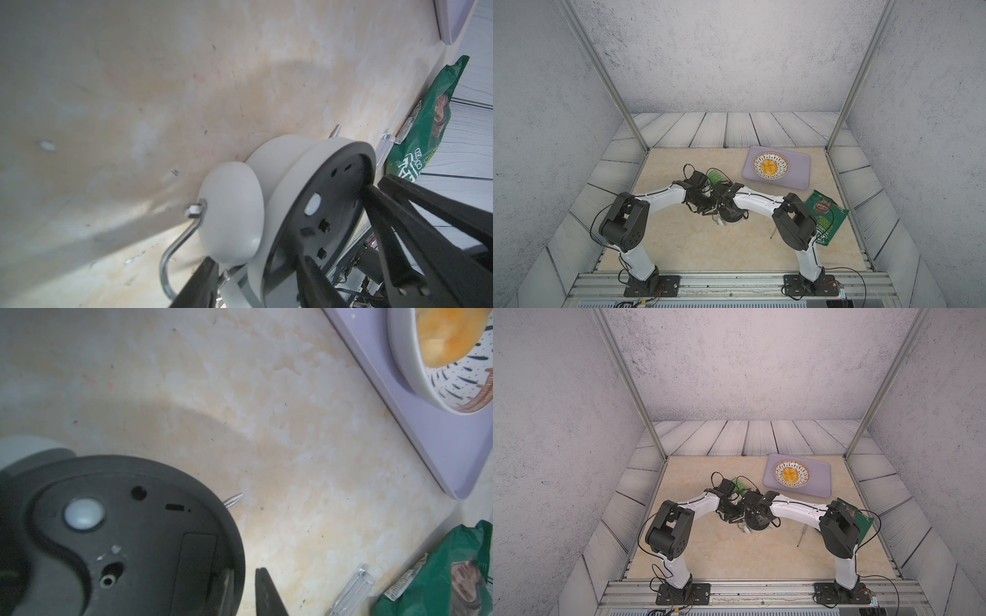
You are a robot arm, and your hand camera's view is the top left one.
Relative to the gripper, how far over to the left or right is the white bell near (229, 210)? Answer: left 1.0 cm
